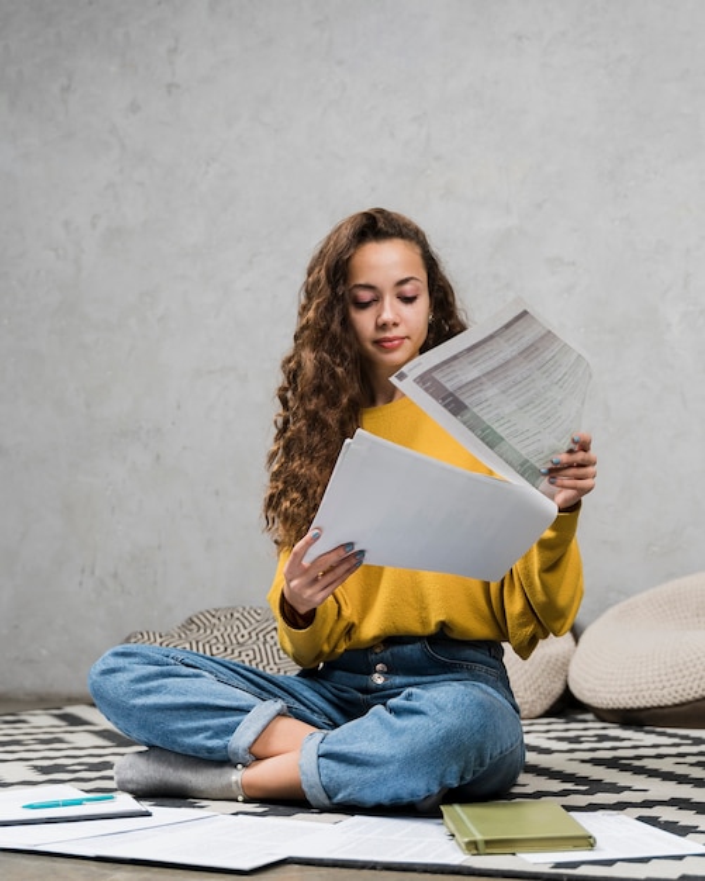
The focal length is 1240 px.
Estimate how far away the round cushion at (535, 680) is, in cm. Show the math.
Edge pixels: (570, 632), (522, 718)
Real span across the view ≈ 20.7 cm
Span in the image = √((570 − 522)² + (718 − 632)²) = 98 px
Depth = focal length × real span ÷ span in the image = 1240 × 20.7 ÷ 98 = 261.9 cm
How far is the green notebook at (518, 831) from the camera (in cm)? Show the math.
Edge pixels: (448, 831), (580, 824)
Real span across the view ≈ 12.2 cm
Span in the image = √((580 − 448)² + (831 − 824)²) = 132 px
Depth = focal length × real span ÷ span in the image = 1240 × 12.2 ÷ 132 = 114.6 cm
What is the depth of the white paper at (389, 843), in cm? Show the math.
Edge pixels: (295, 848), (466, 856)
Real span across the view ≈ 16.2 cm
Span in the image = √((466 − 295)² + (856 − 848)²) = 171 px
Depth = focal length × real span ÷ span in the image = 1240 × 16.2 ÷ 171 = 117.5 cm
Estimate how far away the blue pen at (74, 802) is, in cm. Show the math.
Edge pixels: (21, 807), (116, 796)
Real span across the view ≈ 10.2 cm
Span in the image = √((116 − 21)² + (807 − 796)²) = 96 px
Depth = focal length × real span ÷ span in the image = 1240 × 10.2 ÷ 96 = 131.8 cm
